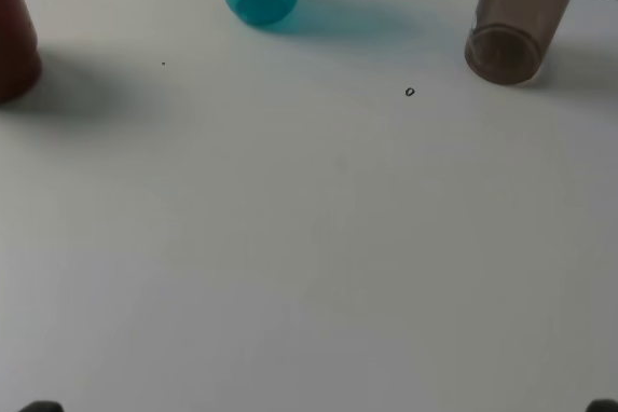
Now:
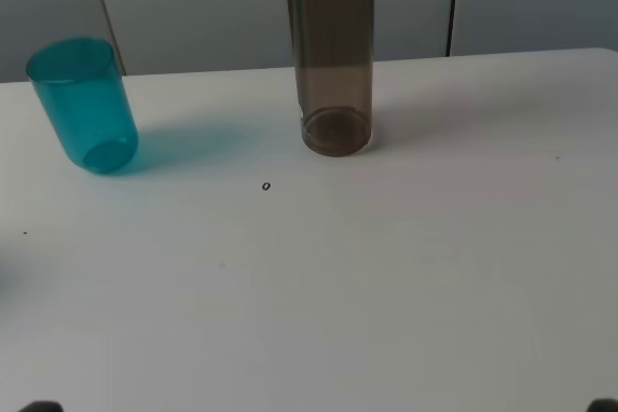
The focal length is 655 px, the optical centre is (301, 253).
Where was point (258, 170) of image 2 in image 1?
[407, 71]
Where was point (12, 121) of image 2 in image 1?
out of view
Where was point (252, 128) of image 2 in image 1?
[415, 23]
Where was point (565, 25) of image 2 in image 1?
out of view
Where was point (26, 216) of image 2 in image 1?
[167, 46]
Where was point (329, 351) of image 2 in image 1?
[420, 283]
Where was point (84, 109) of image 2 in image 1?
out of view
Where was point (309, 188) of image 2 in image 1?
[452, 107]
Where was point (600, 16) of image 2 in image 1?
out of view
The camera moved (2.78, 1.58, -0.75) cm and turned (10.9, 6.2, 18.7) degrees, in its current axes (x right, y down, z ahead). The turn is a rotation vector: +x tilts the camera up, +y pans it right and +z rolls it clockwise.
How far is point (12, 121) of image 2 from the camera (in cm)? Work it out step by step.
Same point in image 1: out of view, so can't triangulate
Estimated depth ≈ 61.6 cm
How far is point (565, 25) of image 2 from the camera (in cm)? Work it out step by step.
Same point in image 1: out of view, so can't triangulate
Estimated depth ≈ 72.9 cm
